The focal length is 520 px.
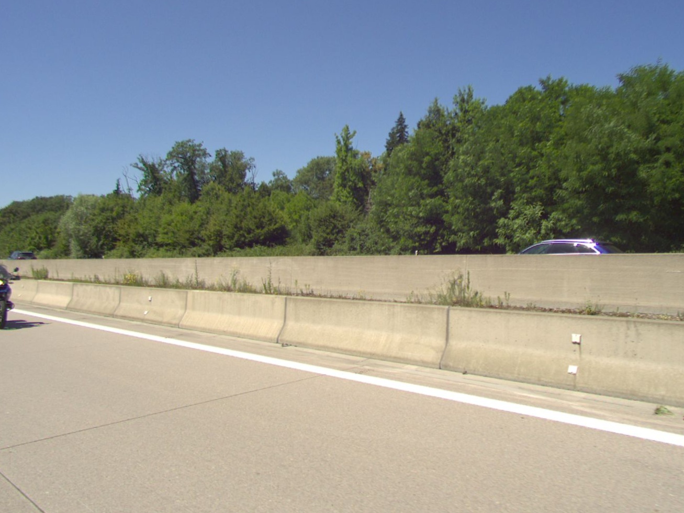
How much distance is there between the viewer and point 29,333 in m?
11.3

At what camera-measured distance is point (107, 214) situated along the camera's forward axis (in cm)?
7733

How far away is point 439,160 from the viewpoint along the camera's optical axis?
1463 inches

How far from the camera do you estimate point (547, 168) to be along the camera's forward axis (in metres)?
30.9

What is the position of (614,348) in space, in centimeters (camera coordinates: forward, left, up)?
(573, -305, -100)

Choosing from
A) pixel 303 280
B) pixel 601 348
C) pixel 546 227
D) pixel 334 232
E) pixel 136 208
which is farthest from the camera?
pixel 136 208

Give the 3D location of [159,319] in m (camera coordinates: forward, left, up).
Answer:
(12.65, 4.36, -1.47)

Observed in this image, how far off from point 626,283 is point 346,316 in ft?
14.3

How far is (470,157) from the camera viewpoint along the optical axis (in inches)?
1252

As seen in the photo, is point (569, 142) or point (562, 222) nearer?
point (569, 142)

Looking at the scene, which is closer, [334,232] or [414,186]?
[414,186]

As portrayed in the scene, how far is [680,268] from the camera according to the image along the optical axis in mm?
7244

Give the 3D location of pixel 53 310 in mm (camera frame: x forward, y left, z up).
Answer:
(17338, 9384, -1687)

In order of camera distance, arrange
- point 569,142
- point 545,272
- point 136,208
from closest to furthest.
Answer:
point 545,272 < point 569,142 < point 136,208

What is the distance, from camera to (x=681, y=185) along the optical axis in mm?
25659

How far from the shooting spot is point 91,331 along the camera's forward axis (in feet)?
38.5

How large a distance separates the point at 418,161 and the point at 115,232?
180ft

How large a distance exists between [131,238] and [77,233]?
15872mm

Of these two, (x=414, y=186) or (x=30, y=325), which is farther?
(x=414, y=186)

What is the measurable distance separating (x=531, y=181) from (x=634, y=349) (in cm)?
2857

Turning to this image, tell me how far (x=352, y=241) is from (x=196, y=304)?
29.9 metres

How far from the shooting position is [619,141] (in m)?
26.3

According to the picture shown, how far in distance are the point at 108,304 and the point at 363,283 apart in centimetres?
796
